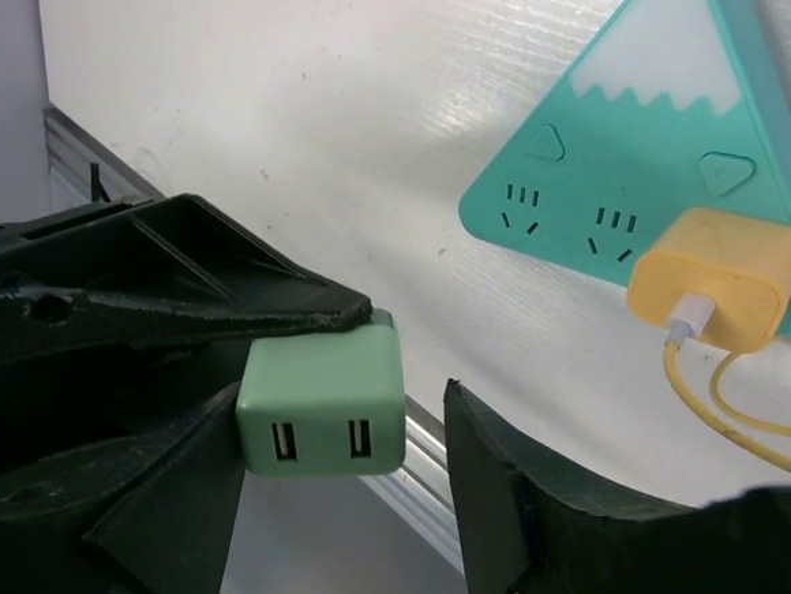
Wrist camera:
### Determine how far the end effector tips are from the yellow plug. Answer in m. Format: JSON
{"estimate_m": 0.122}

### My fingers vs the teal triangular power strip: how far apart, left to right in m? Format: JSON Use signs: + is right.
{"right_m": 0.108}

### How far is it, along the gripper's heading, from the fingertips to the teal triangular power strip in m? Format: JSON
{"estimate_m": 0.092}

